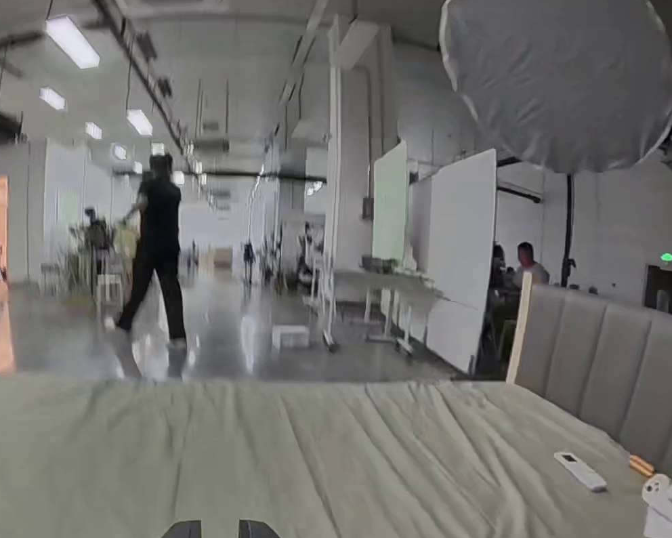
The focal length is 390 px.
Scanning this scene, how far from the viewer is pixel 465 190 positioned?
3276 mm

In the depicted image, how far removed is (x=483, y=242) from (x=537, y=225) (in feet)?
24.635

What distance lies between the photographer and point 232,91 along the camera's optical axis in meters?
7.318

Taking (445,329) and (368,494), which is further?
(445,329)

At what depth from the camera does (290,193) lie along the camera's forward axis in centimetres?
742.2

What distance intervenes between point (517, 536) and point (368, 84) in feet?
22.538

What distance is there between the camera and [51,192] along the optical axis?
5.657m

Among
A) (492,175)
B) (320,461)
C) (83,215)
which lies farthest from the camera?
(83,215)

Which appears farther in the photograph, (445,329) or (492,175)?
(445,329)

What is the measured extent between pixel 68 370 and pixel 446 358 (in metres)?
3.071

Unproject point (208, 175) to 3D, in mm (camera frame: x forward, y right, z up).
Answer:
(7107, -2325, 1863)

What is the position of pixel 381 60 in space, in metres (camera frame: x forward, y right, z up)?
(6.417, 1.011, 3.680)

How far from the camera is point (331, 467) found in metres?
0.600

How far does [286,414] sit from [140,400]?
34.3 centimetres

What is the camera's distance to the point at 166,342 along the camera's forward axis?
3185mm

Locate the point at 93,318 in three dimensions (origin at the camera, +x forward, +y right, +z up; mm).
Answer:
(3867, -2813, -491)

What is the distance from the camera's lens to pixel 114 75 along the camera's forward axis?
5.838 m

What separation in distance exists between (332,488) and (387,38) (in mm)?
7553

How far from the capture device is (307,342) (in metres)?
3.461

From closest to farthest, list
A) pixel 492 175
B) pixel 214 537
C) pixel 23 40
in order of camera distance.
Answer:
pixel 214 537
pixel 492 175
pixel 23 40

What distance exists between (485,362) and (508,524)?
3269mm

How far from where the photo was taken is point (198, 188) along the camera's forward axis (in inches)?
276.52

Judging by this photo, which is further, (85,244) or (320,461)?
(85,244)
